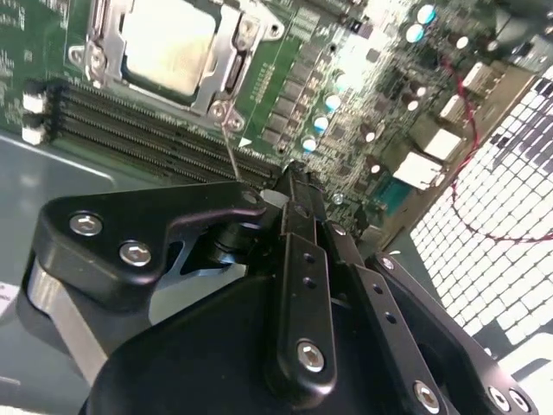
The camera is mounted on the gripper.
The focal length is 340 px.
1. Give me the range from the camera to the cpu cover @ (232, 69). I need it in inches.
7.3in
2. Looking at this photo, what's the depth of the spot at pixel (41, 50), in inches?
7.3in
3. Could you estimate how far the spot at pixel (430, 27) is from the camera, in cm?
17.5cm
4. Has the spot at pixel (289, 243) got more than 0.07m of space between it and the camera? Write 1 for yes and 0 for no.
1
